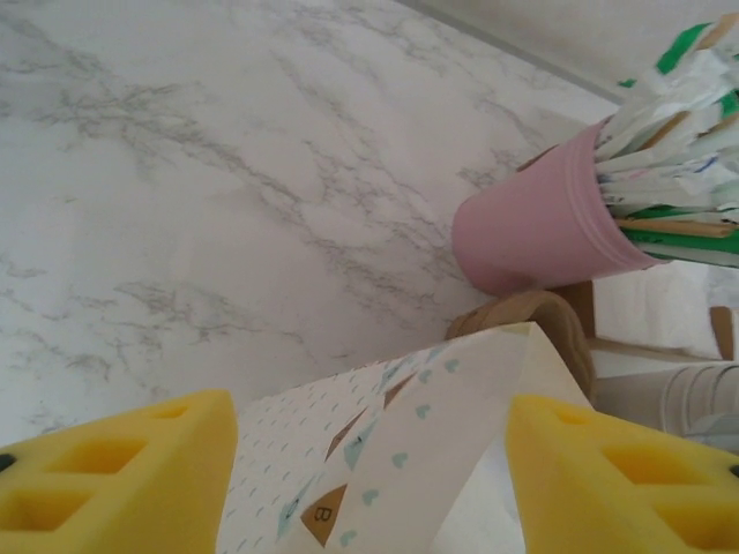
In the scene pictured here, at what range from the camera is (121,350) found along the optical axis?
0.964 feet

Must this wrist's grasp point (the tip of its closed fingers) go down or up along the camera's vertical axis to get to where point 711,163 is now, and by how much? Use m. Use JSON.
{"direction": "up", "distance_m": 0.086}

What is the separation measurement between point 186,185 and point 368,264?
6.09 inches

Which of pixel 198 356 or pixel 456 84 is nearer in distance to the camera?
pixel 198 356

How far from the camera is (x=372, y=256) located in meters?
0.383

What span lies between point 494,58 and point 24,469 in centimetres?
54.3

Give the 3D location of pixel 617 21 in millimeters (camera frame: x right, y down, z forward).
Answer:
(271, -276, 483)

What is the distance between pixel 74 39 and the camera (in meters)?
0.319

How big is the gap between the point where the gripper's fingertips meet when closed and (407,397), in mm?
52

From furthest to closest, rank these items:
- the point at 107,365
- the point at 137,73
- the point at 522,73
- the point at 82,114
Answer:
the point at 522,73
the point at 137,73
the point at 82,114
the point at 107,365

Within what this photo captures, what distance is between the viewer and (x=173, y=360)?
0.305 meters

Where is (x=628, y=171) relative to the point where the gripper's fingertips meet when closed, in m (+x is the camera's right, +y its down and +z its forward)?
(0.154, -0.092, 0.170)

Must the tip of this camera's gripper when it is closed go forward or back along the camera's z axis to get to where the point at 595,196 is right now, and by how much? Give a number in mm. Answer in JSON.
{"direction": "forward", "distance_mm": 187}

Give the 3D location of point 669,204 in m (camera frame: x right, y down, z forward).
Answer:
(0.171, -0.040, 0.252)

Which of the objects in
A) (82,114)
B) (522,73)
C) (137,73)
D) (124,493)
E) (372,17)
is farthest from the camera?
(522,73)

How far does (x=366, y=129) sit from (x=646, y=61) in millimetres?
379

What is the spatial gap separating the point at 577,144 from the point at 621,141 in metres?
0.039

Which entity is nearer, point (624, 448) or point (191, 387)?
point (624, 448)

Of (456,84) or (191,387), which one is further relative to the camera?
(456,84)

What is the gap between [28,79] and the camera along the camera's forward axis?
30.3 cm

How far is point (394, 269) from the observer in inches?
15.31

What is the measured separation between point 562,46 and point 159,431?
60.0cm

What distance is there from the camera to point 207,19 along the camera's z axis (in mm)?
364

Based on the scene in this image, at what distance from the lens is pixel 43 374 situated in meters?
0.274

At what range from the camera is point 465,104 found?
18.22 inches

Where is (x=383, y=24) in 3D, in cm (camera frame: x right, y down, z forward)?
(1.6, -24.7, 43.9)

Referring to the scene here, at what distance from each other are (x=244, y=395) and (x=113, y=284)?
0.380ft
